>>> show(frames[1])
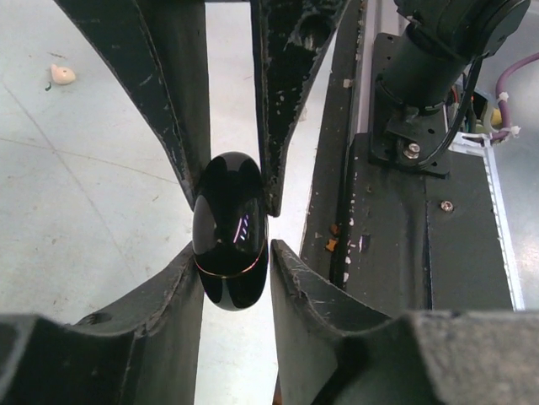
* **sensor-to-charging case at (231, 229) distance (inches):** 4.4
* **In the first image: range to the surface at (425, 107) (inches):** 13.7
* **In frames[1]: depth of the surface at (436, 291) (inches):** 10.3
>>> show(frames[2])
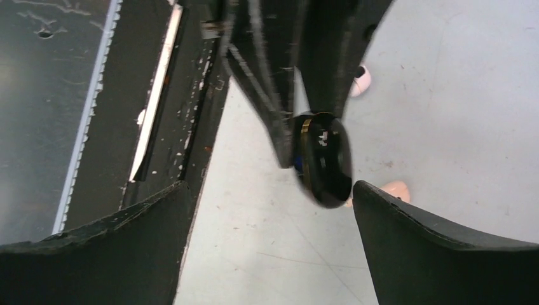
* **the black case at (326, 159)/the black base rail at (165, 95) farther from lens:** black base rail
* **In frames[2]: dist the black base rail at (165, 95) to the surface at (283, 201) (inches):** 8.4
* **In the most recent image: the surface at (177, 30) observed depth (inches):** 13.7
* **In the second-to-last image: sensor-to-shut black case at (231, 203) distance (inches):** 4.5
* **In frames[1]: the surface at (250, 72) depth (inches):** 14.6
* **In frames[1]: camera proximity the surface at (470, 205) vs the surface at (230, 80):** surface at (470, 205)
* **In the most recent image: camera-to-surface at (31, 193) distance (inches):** 12.7
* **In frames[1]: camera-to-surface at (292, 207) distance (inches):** 11.3
